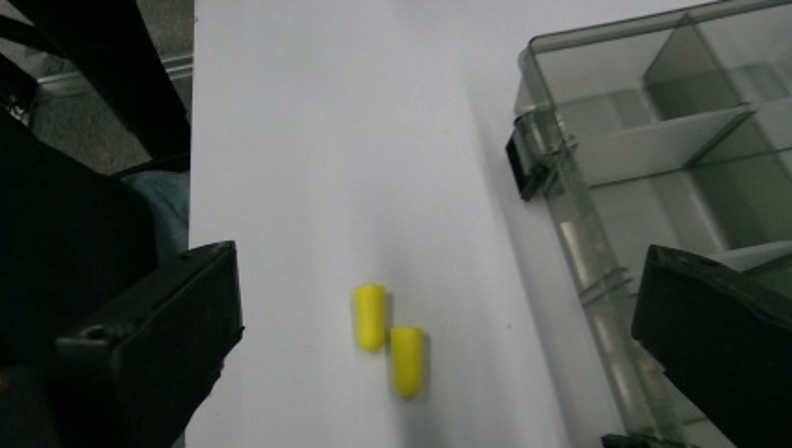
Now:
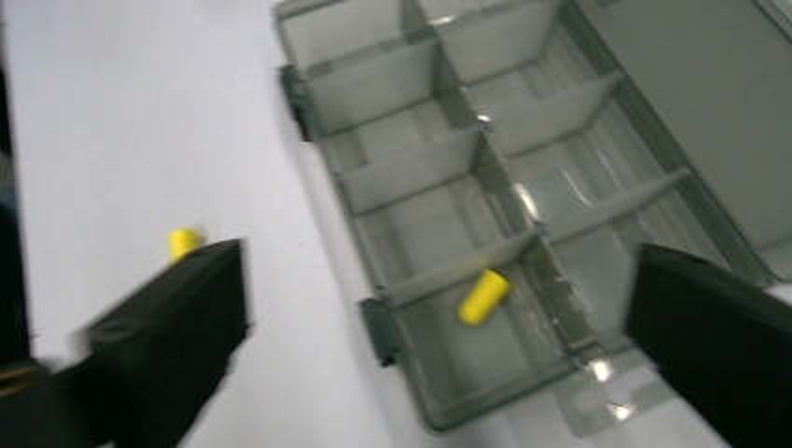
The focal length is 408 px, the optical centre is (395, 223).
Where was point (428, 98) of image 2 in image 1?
[679, 169]
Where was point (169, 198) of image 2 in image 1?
[351, 239]
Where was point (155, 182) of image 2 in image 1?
[337, 216]
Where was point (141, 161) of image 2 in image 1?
[321, 189]
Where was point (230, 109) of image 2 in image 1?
[427, 144]
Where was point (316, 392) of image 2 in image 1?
out of view
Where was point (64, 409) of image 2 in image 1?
on the gripper
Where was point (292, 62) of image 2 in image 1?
[543, 108]
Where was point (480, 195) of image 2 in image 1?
hidden
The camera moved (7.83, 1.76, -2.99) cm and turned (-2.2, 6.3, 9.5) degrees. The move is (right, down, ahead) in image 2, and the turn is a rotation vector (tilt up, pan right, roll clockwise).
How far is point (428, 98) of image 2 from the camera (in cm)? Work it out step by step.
In image 1: (679, 169)
Lens distortion: small
With the camera's turn undone = (679, 169) rotated by (2.2, -6.3, -9.5) degrees = (606, 117)
Parallax in x = 606 - 428 = 178 px
Pixels from centre = 606 - 395 = 211 px
Depth = (focal length × move right - pixels from centre × move ahead) / parallax = (408 × 7.83 - 211 × (-2.99)) / 178 = (3194.64 - (-630.89)) / 178 = 3825.53 / 178 = 21.5 cm
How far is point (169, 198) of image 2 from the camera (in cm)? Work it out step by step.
In image 1: (351, 239)
Lens distortion: small
With the camera's turn undone = (351, 239) rotated by (2.2, -6.3, -9.5) degrees = (307, 234)
Parallax in x = 307 - 169 = 138 px
Pixels from centre = 307 - 395 = -88 px
Depth = (focal length × move right - pixels from centre × move ahead) / parallax = (408 × 7.83 - (-88) × (-2.99)) / 138 = (3194.64 - 263.12) / 138 = 2931.52 / 138 = 21.2 cm
